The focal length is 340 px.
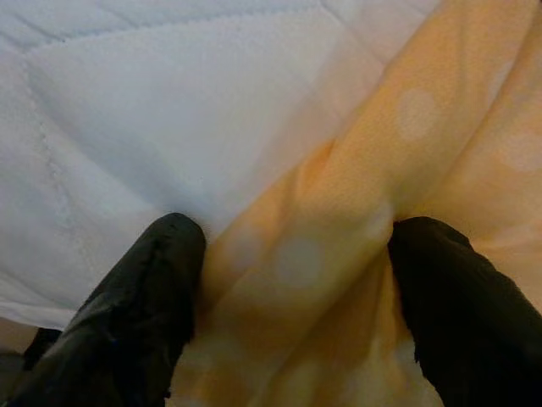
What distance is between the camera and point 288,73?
0.088 m

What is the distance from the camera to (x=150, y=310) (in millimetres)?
64

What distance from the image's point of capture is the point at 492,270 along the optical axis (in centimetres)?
6.9

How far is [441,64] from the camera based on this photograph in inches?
3.06

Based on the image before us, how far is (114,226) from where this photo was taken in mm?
99

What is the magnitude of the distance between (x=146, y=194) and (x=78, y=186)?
0.73 inches

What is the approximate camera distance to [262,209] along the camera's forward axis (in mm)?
90

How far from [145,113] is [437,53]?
72mm

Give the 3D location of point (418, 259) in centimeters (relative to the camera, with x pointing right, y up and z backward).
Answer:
(3.6, -1.5, -7.9)

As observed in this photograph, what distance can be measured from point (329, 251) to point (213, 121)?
4.5 centimetres

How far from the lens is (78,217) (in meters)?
0.098

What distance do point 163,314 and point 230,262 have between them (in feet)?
0.086

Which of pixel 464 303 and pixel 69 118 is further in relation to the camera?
pixel 69 118

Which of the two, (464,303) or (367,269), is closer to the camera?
(464,303)

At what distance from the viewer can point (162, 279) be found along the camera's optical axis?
2.71 inches

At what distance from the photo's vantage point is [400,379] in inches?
3.75

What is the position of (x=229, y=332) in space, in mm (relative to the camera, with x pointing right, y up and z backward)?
(-10, -35, -88)

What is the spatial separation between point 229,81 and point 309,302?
60 mm

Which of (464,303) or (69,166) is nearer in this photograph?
(464,303)

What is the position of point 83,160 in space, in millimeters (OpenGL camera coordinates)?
(-51, 10, -94)

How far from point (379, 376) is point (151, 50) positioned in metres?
0.106
